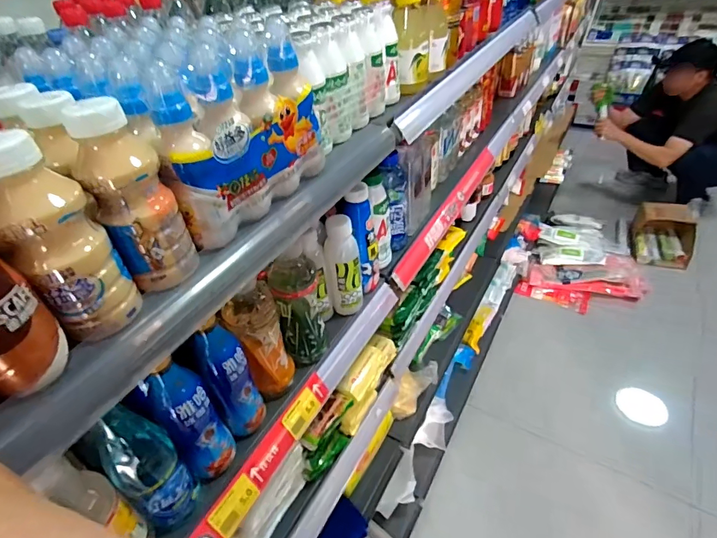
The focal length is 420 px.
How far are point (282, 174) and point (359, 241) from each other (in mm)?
266

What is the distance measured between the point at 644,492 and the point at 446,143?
1.231m

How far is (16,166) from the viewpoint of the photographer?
0.255 m

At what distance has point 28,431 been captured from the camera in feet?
0.904

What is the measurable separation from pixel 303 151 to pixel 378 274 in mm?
348

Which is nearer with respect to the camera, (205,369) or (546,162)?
(205,369)

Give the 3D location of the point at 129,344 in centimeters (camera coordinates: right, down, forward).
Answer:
(-18.2, 6.0, 33.1)

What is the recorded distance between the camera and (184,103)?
0.345 meters

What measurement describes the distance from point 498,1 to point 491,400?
1345 mm

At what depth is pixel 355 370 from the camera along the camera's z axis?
785mm

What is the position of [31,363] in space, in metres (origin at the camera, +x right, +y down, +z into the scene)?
(-0.223, 0.064, 0.282)

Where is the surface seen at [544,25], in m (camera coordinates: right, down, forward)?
(0.714, -0.938, 1.646)

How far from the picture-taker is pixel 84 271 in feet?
0.980

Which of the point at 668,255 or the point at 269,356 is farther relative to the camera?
the point at 668,255

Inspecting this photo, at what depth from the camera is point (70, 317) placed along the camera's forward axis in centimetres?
30.8

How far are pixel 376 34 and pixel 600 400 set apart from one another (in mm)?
1658

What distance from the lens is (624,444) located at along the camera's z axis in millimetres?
1544

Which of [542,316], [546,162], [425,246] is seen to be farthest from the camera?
[546,162]

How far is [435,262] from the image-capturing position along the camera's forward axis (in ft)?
3.401

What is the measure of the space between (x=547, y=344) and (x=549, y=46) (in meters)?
1.270

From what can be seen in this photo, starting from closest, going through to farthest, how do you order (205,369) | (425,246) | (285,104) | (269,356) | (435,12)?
(285,104), (205,369), (269,356), (435,12), (425,246)

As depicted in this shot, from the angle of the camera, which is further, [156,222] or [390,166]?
[390,166]

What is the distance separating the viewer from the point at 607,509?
1366 millimetres
